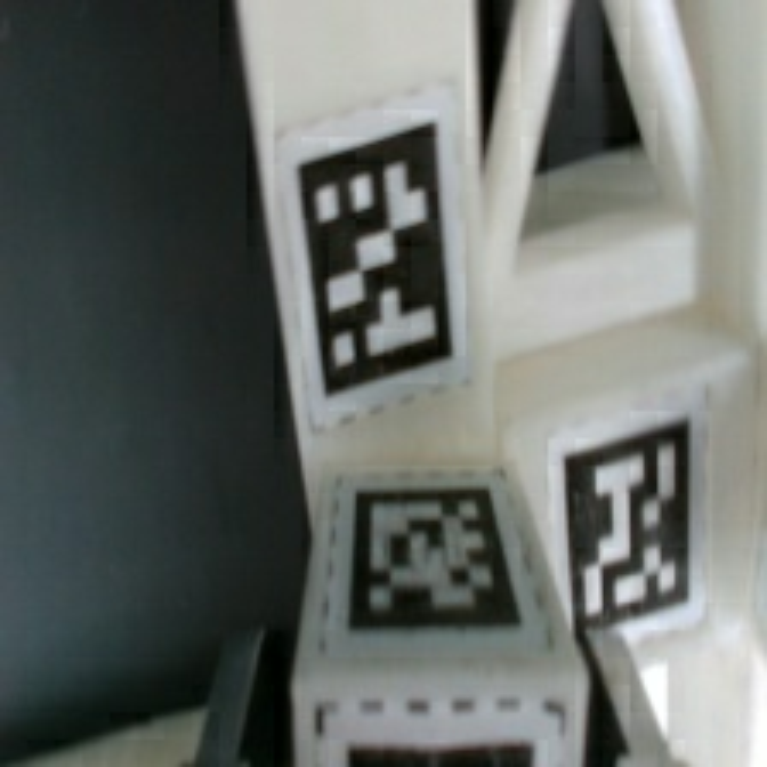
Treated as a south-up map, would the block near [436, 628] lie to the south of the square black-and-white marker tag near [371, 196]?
no
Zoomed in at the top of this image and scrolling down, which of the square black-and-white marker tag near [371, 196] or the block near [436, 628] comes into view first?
the square black-and-white marker tag
